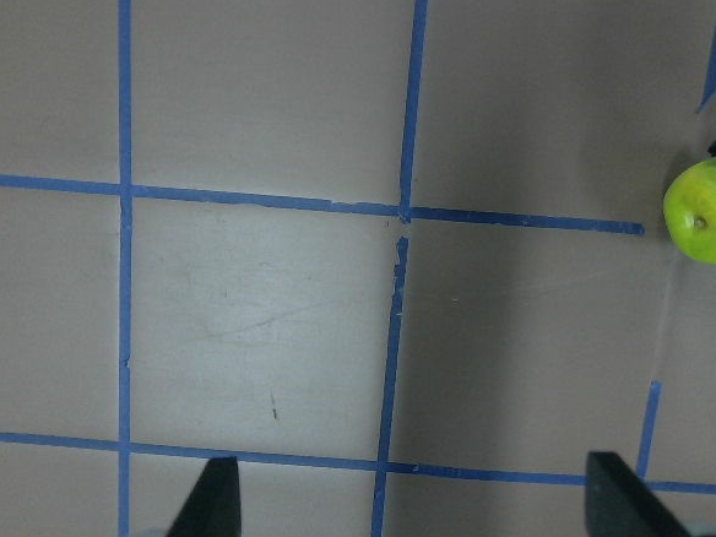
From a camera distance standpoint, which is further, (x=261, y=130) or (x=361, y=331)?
(x=361, y=331)

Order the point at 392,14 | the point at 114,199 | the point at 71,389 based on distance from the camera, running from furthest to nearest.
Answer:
the point at 71,389
the point at 114,199
the point at 392,14

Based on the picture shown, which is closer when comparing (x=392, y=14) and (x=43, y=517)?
(x=392, y=14)

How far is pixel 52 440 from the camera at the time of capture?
533 millimetres

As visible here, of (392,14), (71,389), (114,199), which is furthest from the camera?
(71,389)

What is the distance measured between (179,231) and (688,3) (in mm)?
458

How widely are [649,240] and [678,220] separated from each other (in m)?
0.05

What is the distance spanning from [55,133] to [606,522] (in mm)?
497

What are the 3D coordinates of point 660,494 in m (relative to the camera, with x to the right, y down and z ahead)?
(0.283, 0.212, 0.530)

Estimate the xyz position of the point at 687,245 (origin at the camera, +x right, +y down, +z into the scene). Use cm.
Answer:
(25.8, -1.8, 44.2)

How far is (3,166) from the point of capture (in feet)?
1.59

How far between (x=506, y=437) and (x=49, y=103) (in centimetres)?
49.3

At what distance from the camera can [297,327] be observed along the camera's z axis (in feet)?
1.66

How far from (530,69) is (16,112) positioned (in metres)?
0.43

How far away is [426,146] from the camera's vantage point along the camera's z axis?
474mm

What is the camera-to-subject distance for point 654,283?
0.49 m

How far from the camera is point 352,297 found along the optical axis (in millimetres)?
501

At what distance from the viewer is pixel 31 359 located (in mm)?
518

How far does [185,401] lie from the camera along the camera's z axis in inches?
20.59

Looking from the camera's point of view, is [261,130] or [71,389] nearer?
[261,130]

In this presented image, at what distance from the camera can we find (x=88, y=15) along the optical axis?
18.13 inches

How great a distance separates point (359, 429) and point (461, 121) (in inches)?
11.34

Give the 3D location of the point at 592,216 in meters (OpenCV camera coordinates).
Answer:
(0.200, -0.044, 0.482)
